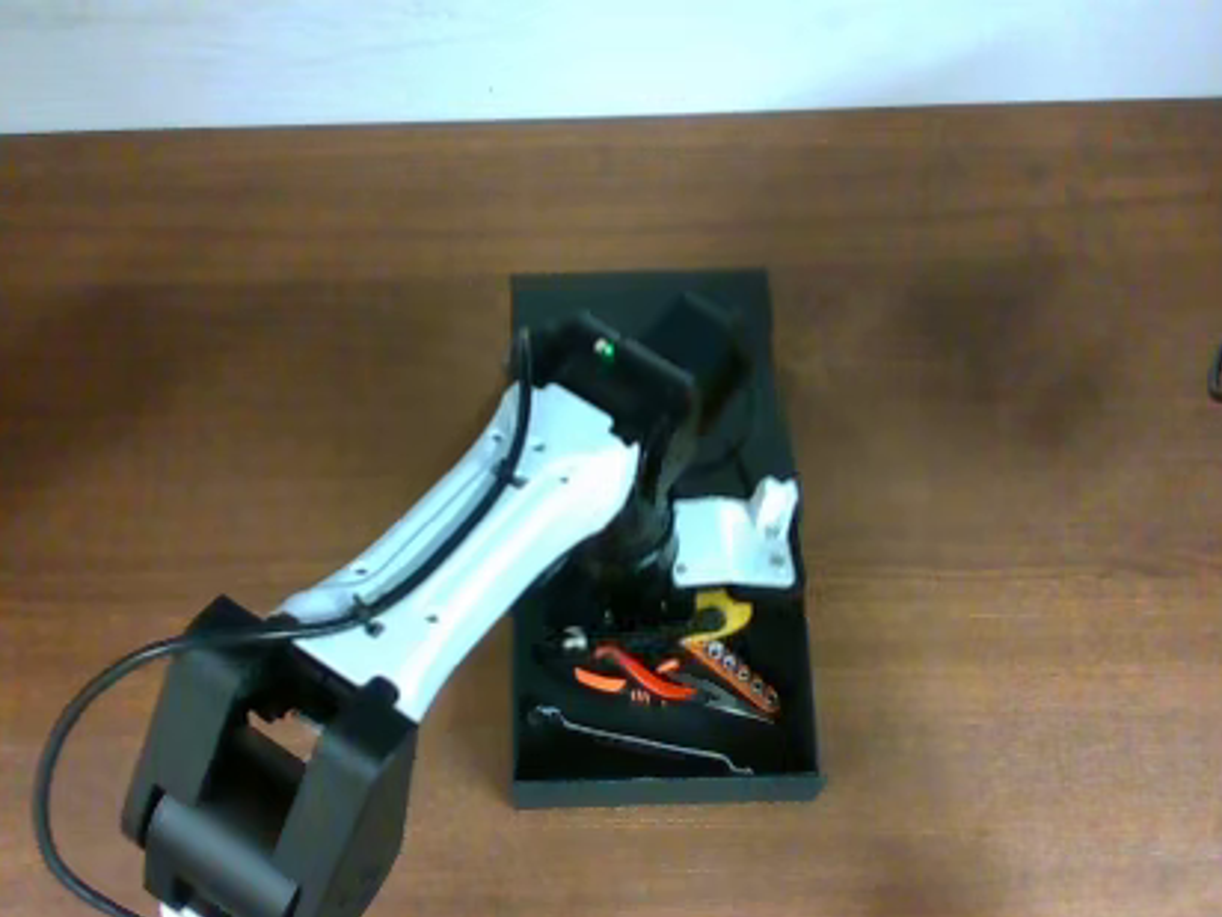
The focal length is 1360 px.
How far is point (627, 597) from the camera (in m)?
0.753
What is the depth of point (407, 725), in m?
0.473
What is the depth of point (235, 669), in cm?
47.8
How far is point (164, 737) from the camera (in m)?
0.498
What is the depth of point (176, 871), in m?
0.519
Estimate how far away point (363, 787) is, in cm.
46.6
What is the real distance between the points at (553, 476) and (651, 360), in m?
0.087
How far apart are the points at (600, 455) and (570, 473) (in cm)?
1.7
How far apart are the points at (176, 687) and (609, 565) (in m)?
0.287
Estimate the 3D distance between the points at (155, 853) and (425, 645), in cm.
13.5
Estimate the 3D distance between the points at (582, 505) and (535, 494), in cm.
3.0
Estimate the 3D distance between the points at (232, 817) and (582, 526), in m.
0.192
